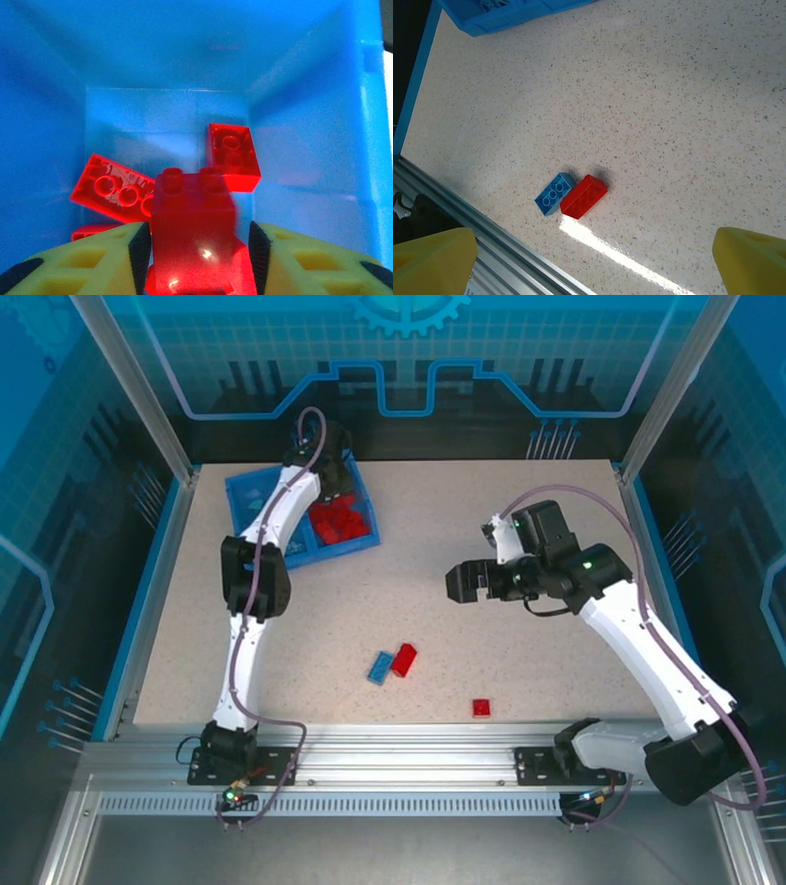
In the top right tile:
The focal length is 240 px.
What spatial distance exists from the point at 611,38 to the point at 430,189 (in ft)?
1.643

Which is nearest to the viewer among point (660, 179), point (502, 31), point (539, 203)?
point (660, 179)

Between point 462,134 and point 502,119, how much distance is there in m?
0.118

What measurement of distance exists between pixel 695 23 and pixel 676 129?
0.460 ft

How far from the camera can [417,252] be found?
0.230ft

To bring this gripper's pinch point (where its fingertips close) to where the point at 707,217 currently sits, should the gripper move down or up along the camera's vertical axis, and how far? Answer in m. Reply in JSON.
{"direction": "down", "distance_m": 0.044}

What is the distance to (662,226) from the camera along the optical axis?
30.2 cm

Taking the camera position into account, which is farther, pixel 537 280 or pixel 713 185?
pixel 537 280

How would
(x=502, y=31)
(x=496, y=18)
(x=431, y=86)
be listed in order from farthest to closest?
(x=431, y=86), (x=502, y=31), (x=496, y=18)

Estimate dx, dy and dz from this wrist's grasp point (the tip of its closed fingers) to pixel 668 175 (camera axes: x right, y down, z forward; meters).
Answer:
(0.098, -0.002, 0.211)

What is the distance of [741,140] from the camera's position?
10.68 inches

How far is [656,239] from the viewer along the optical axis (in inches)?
11.95

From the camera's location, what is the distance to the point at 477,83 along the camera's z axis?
0.493 meters

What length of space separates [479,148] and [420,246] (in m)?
0.432

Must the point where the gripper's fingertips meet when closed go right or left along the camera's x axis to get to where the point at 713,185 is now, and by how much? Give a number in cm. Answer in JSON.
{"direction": "right", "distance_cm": 14.3}

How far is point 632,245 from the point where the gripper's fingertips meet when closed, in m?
0.248

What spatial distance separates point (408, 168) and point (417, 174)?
4.8 cm

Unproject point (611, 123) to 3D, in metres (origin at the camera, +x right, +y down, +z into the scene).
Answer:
(0.031, -0.038, 0.347)

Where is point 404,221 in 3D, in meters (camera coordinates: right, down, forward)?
(-0.343, 0.133, 0.438)

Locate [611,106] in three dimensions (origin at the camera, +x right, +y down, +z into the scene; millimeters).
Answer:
(30, -62, 350)

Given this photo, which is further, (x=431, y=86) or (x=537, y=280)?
(x=431, y=86)

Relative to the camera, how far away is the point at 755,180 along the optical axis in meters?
0.262

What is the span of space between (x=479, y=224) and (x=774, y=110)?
1.615 ft

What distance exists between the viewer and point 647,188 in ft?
1.034

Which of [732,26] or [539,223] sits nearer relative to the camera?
[732,26]

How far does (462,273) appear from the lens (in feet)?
0.277

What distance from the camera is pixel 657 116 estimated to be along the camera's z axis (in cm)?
31.8
